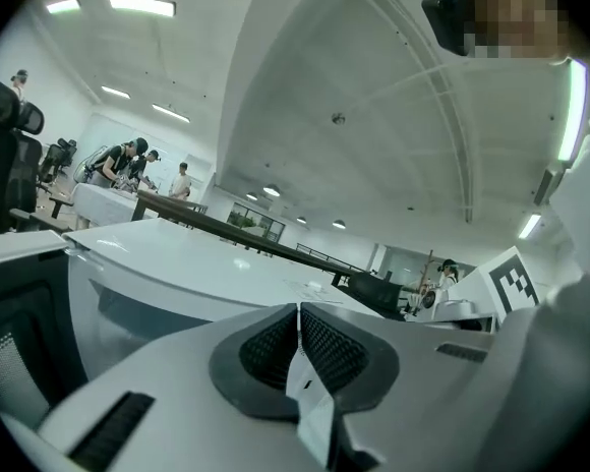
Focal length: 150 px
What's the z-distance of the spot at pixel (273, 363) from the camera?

80 mm

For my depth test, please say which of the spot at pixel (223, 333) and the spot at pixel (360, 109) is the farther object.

The spot at pixel (360, 109)

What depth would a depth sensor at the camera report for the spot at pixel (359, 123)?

2144 mm

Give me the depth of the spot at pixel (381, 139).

2294 mm

